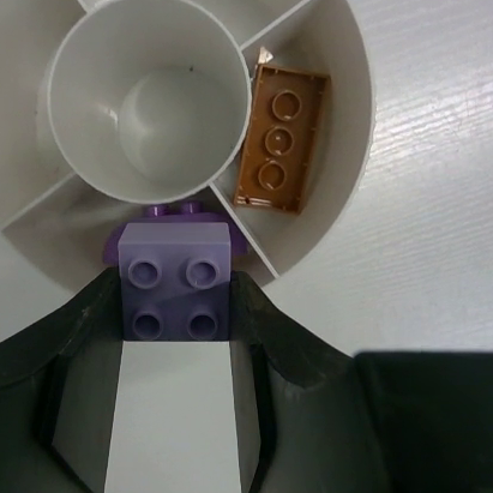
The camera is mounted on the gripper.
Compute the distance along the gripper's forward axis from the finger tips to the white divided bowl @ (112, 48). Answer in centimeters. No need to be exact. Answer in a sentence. The along-axis distance from the fingertips to the white divided bowl @ (112, 48) works out to 7 cm.
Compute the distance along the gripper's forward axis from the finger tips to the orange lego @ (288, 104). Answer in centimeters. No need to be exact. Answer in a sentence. The along-axis distance from the fingertips to the orange lego @ (288, 104) works out to 9 cm.
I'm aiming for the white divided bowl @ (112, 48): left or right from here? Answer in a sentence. Horizontally, the white divided bowl @ (112, 48) is offset from the gripper to the left.
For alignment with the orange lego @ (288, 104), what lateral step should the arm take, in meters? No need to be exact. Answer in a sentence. The lateral shift required before the jaws line up with the orange lego @ (288, 104) is 0.05 m right.
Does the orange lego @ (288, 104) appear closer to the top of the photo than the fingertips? Yep.
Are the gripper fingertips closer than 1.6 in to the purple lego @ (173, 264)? Yep.
